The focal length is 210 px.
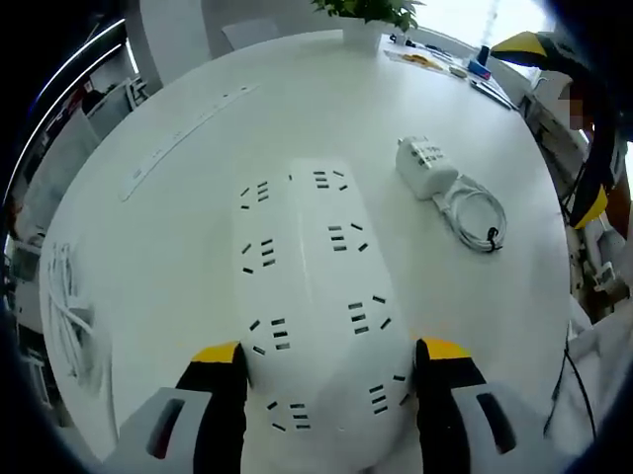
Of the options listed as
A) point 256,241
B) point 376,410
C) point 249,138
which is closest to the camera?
point 376,410

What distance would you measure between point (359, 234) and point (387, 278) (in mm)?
31

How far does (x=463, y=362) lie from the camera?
0.065 metres

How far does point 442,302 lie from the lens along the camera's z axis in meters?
0.131

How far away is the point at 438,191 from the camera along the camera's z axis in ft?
0.536

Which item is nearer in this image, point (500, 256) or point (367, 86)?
point (500, 256)

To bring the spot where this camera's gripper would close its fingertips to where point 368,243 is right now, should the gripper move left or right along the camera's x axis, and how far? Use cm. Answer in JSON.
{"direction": "right", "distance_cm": 2.8}

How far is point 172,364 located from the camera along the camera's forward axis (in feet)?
0.350

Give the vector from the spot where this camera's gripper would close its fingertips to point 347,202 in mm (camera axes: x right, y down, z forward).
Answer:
(17, -78, 9)

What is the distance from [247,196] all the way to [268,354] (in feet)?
0.336

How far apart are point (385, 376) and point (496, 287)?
0.425ft

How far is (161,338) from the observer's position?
0.377 ft

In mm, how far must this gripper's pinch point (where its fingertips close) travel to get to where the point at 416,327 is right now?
64

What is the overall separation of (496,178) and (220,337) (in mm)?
334

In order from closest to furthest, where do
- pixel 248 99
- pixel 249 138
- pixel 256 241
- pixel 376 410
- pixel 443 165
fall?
pixel 376 410 < pixel 256 241 < pixel 443 165 < pixel 249 138 < pixel 248 99

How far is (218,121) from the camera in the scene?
0.760ft

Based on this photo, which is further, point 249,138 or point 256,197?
point 249,138

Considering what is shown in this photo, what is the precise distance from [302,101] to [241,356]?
305 mm

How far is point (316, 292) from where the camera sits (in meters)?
0.103

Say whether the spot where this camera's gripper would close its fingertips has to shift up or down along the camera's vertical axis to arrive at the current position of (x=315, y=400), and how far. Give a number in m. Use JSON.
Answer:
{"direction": "down", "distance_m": 0.023}

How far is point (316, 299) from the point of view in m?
0.102

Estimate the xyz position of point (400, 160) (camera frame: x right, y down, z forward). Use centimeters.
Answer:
(6.8, -7.8, 17.2)

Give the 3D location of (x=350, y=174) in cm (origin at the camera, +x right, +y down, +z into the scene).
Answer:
(1.8, -5.2, 14.7)

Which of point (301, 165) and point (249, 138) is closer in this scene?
point (301, 165)

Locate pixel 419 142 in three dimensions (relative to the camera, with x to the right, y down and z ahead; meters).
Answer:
(0.082, -0.089, 0.153)

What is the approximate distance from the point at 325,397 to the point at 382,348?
0.038m

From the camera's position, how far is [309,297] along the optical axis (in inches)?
4.01
